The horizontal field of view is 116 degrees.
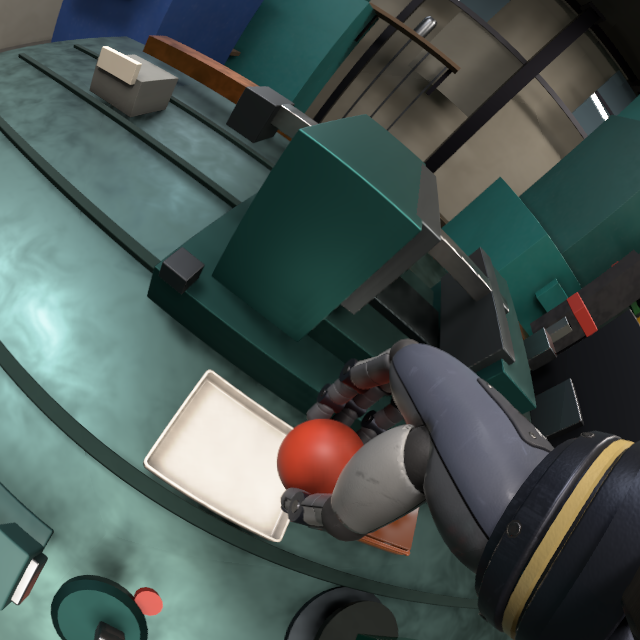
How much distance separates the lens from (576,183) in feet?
3.855

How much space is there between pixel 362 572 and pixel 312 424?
297 millimetres

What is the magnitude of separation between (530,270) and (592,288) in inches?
15.64

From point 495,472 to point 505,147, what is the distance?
12.895ft

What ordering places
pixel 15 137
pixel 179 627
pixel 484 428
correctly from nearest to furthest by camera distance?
pixel 484 428 → pixel 179 627 → pixel 15 137

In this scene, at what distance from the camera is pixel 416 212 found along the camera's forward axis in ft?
0.855

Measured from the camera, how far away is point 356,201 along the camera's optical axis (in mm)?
245

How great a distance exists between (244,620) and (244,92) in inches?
23.27

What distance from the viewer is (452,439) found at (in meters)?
0.078

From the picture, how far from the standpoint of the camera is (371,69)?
8.867ft

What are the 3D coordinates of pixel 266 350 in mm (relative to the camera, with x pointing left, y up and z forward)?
(59, -34, 343)

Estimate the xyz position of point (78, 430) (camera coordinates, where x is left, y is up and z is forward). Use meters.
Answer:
(0.225, -0.103, 0.221)

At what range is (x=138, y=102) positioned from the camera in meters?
0.482

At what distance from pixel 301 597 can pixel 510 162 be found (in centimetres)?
400.5

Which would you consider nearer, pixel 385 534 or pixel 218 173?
pixel 385 534

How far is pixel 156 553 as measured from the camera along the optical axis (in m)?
0.212

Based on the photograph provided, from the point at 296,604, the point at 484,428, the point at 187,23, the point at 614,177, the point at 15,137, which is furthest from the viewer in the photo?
the point at 187,23

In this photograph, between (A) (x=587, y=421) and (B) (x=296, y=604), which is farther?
(A) (x=587, y=421)

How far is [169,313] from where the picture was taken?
13.96 inches

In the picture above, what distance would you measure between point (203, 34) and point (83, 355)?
2.168 metres

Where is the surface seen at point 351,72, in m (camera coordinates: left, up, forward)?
(-0.309, 2.430, 2.431)

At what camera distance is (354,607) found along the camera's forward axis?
0.241 metres

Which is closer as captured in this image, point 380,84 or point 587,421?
point 587,421
